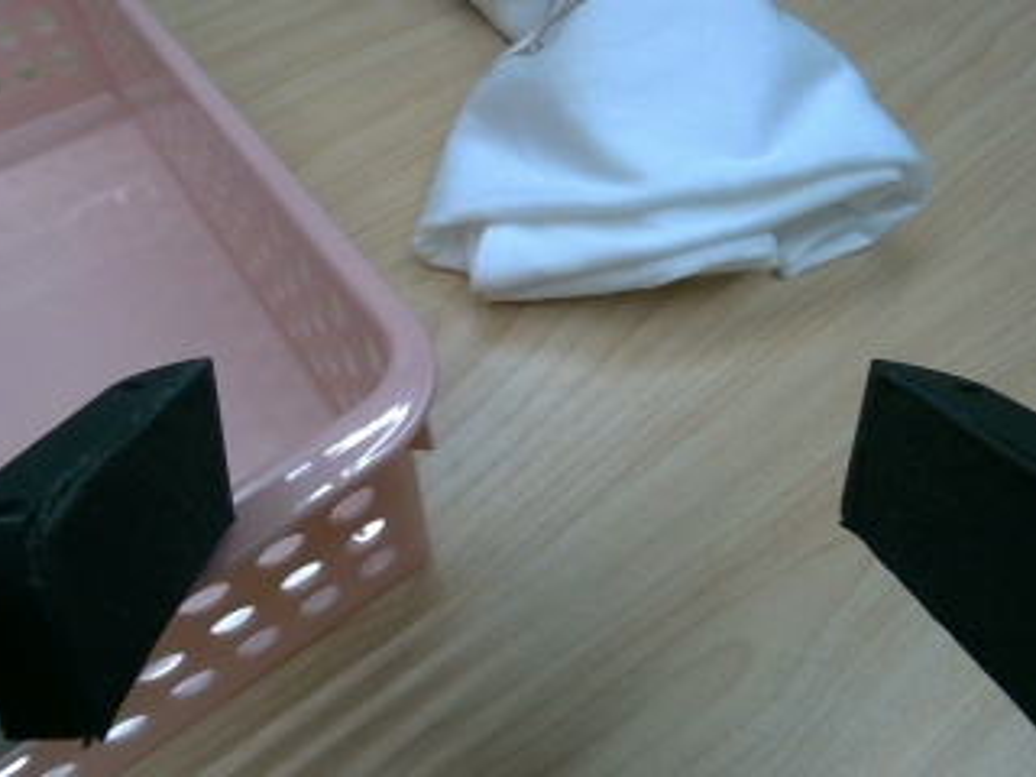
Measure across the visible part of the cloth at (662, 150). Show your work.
True size: about 14.3 cm
Edges: (445, 150), (917, 150)
Size in the image = 917 - 445 = 472 px
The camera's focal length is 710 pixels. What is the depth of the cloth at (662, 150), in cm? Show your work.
Distance from the camera = focal length * true size / size in the image = 710 * 14.3 / 472 = 21.5 cm
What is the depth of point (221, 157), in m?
0.17
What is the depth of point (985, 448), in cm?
7.2
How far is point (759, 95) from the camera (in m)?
0.20
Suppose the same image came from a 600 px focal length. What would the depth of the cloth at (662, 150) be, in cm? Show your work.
Distance from the camera = focal length * true size / size in the image = 600 * 14.3 / 472 = 18.2 cm
